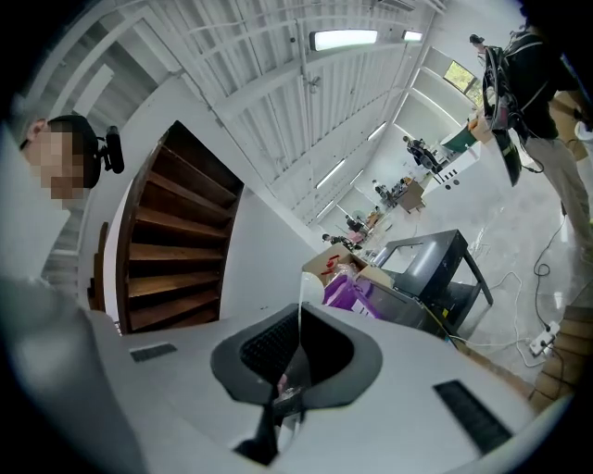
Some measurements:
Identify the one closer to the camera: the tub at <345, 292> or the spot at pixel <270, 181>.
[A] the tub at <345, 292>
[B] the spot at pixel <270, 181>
A
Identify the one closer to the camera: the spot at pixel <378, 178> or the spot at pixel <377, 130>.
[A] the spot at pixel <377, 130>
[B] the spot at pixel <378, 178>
A
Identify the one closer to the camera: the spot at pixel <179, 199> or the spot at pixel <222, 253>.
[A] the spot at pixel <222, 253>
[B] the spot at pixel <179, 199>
B
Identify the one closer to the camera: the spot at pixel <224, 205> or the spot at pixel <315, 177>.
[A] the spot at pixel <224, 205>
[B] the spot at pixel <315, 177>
A
